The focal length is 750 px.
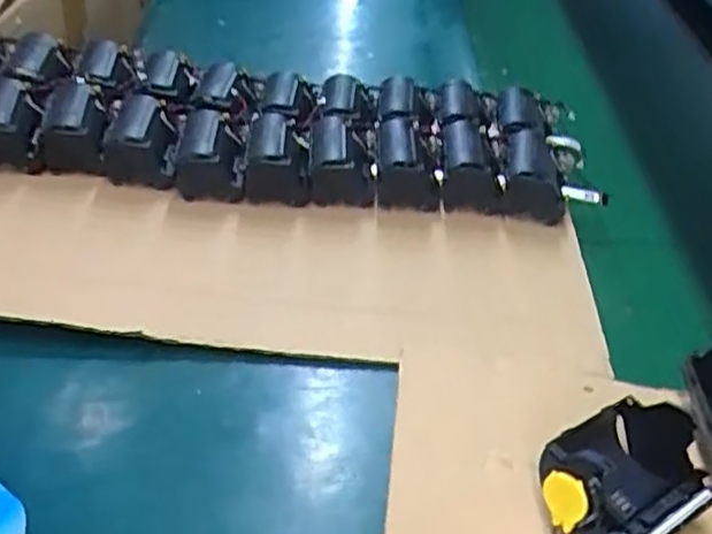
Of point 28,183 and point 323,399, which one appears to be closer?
point 323,399

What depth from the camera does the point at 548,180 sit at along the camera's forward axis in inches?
20.63

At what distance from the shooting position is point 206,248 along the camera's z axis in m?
0.553

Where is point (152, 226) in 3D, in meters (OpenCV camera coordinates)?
(-0.144, -0.029, 0.533)

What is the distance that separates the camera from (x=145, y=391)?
1.420 feet

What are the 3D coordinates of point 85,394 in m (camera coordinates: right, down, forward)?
(-0.156, 0.073, 0.434)

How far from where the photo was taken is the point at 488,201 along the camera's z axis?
0.530m

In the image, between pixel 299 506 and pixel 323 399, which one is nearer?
pixel 299 506

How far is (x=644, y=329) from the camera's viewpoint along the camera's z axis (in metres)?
0.519

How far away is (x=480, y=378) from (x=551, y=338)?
3.34 inches

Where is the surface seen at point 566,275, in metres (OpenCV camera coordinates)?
(0.139, 0.006, 0.496)

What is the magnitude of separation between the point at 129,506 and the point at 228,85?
306mm

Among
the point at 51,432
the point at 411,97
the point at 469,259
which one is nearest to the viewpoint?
the point at 51,432

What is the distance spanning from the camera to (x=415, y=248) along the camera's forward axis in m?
0.519

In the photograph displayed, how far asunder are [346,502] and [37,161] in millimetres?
352

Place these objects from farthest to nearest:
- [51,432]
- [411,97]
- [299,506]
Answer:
[411,97] > [51,432] > [299,506]

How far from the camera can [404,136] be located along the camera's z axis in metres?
0.536

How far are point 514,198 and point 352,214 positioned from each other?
11.6cm

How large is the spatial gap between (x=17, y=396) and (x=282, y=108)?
269 millimetres

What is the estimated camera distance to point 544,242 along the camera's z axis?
52.1cm

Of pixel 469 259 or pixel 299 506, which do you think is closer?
pixel 299 506

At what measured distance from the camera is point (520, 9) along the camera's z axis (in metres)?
0.918

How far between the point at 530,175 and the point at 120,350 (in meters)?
0.296
